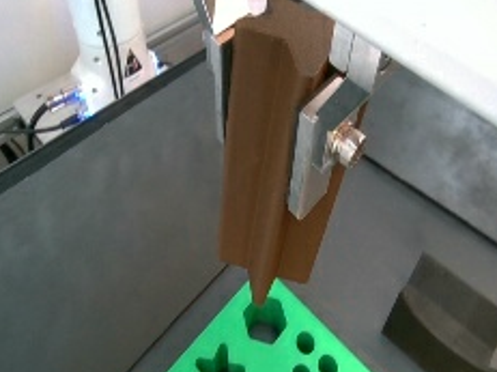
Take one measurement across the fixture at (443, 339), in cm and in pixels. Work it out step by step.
Physical size: about 11.1 cm
Edge pixels: (420, 364), (481, 298)
Size in the image = sqrt((481 - 420)^2 + (364 - 298)^2) = 90 px
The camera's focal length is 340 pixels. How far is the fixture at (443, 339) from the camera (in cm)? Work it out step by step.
Depth = focal length * physical size / size in the image = 340 * 11.1 / 90 = 41.9 cm
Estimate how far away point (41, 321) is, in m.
0.365
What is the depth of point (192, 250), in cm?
46.9
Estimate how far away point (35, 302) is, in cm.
36.3
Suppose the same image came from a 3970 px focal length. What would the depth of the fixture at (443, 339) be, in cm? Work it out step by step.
Depth = focal length * physical size / size in the image = 3970 * 11.1 / 90 = 489.6 cm
